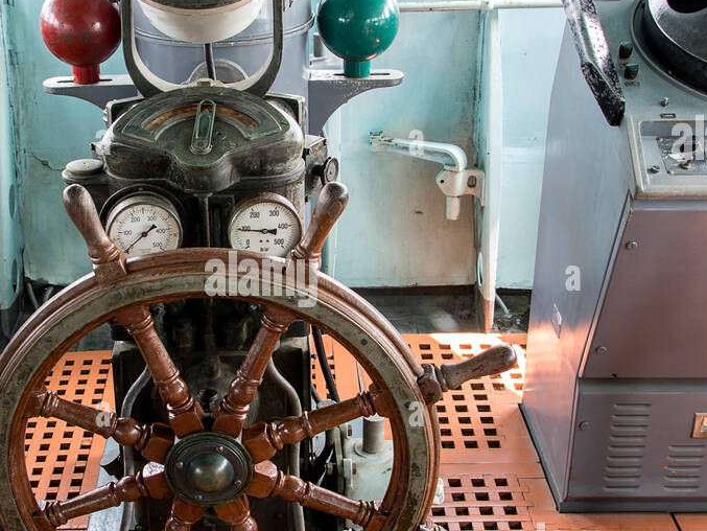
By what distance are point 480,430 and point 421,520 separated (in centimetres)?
137

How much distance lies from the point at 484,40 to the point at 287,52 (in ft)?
3.96

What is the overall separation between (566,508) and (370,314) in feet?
4.28

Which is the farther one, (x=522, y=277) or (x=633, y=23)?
(x=522, y=277)

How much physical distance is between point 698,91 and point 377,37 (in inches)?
27.3

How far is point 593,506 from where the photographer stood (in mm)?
2444

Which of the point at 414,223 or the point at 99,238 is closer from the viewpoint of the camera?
the point at 99,238

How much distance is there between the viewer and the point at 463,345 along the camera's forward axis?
3.05 m

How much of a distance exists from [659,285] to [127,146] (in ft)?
3.87

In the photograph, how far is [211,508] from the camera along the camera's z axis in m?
1.43

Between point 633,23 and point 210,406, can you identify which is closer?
point 210,406

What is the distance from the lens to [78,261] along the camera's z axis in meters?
3.66

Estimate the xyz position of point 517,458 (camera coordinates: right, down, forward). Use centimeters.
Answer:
(42, 50, 263)

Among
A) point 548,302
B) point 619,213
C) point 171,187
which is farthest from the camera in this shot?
point 548,302

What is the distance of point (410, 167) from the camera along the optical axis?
3696 mm

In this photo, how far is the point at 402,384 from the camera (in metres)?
1.33

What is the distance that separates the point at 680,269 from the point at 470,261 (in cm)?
168

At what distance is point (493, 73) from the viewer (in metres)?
3.45

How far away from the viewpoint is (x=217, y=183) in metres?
1.48

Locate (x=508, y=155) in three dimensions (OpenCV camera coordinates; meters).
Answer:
(0.55, -0.39, 3.69)

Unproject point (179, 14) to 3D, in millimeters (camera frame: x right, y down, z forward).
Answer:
(-272, -389, 1570)

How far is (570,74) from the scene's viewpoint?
2.47m

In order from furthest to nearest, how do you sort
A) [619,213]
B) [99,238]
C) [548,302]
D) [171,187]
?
[548,302] > [619,213] > [171,187] > [99,238]
